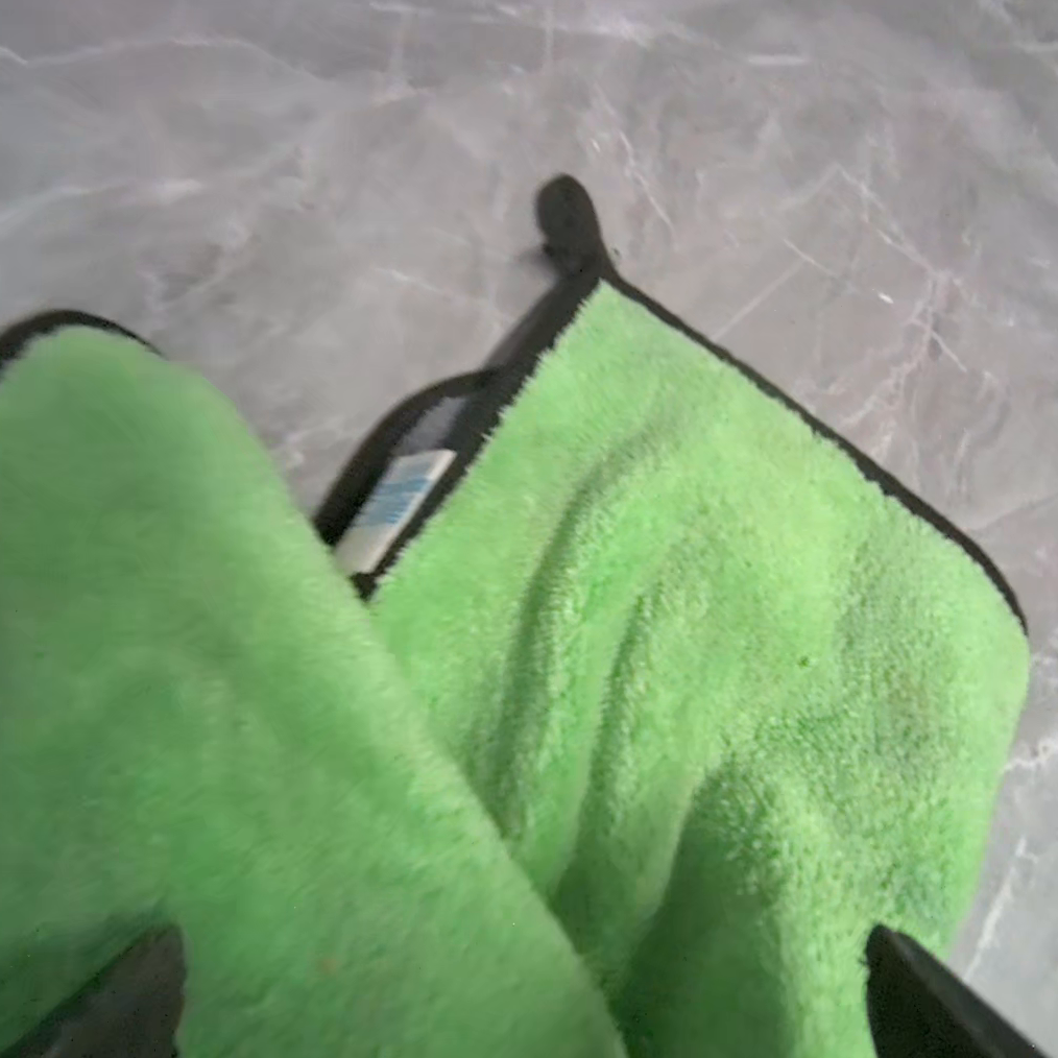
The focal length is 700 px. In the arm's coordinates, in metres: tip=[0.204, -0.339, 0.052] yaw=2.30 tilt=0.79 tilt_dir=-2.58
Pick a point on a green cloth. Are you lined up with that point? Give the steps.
Green cloth: pixel (524, 822)
Where the gripper would land if it went straight down: (528, 955)
Error right in the image ≈ 0.003 m
Error up in the image ≈ 0.018 m
Image right, in the arm's axes = (cos(yaw), sin(yaw)) = (cos(2.30), sin(2.30)) = (-0.666, 0.746)
Image up, in the arm's axes = (-sin(yaw), cos(yaw)) = (-0.746, -0.666)
Move = error right · image right + error up · image up = 0.003 · (-0.666, 0.746) + 0.018 · (-0.746, -0.666) = (-0.015, -0.010) m
New position = tip + move = (0.204, -0.339) + (-0.015, -0.010) = (0.189, -0.349) m
Length of the move = √((-0.015)² + (-0.010)²) = 0.018 m
Lined up (within 0.02 m)? 0.018 < 0.02, so yes
